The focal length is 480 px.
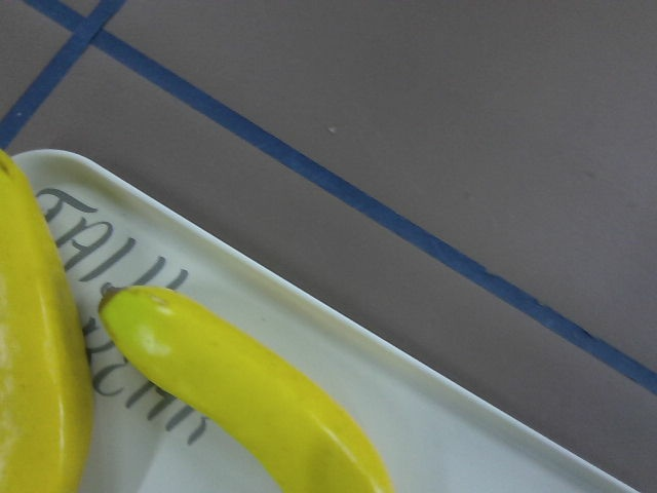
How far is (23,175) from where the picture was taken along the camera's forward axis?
0.194 m

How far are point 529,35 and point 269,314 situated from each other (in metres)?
0.209

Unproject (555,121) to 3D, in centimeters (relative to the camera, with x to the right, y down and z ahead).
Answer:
(12.4, -7.0, 26.0)

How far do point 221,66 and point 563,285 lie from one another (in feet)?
0.683

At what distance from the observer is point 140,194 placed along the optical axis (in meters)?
0.219

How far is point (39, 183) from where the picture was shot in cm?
21.8

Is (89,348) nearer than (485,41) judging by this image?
Yes

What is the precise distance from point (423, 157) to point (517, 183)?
53 mm

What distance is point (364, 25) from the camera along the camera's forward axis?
253 millimetres

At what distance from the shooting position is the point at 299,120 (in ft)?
0.793

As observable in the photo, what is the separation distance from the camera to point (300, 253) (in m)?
0.233

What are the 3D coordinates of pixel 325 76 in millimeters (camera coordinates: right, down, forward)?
(-2, -89, 247)

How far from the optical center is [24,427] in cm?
17.6

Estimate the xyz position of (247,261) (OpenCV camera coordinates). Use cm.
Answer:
(-3.8, 0.6, 22.2)

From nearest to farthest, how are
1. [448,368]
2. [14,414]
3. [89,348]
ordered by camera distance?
[14,414]
[89,348]
[448,368]

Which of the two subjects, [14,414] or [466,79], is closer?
[14,414]

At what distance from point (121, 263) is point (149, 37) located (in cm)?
11.3

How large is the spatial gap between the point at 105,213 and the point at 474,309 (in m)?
0.185

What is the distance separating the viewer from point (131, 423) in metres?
0.212

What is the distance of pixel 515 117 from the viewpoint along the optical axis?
0.258m

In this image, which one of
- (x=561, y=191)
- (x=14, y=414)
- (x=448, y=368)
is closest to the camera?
(x=14, y=414)

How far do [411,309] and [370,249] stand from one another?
0.119 feet

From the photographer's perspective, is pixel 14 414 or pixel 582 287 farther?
pixel 582 287
